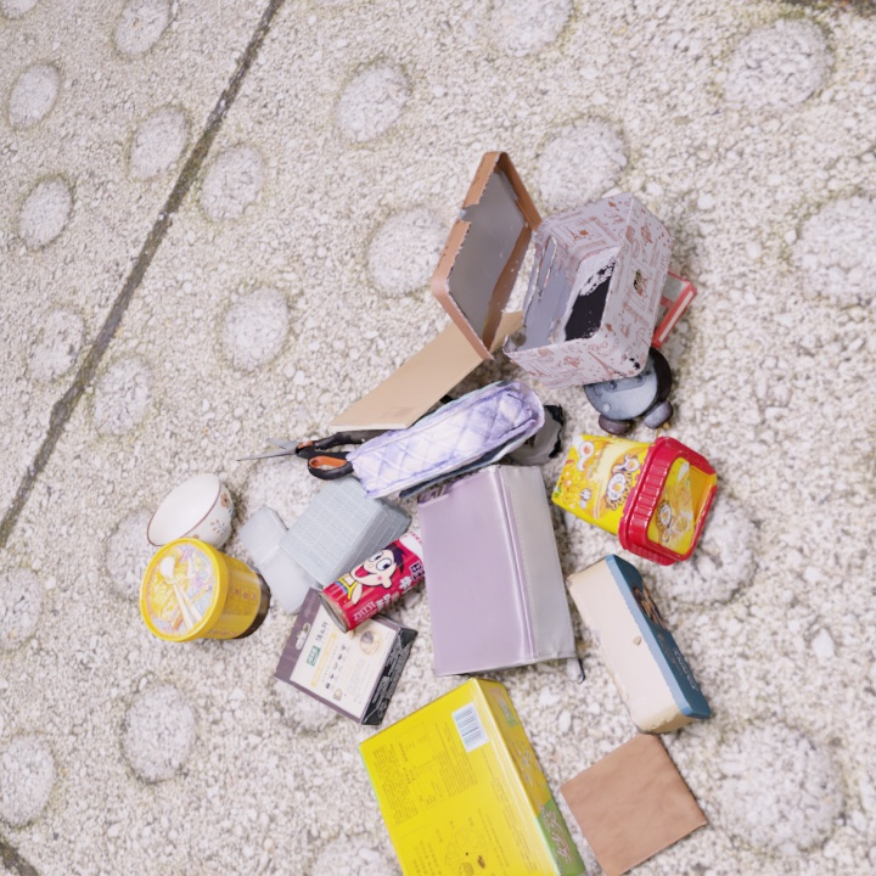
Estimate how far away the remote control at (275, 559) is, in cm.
133.2
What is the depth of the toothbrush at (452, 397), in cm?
127.5
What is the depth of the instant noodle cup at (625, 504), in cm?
110.1
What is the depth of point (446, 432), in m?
1.128
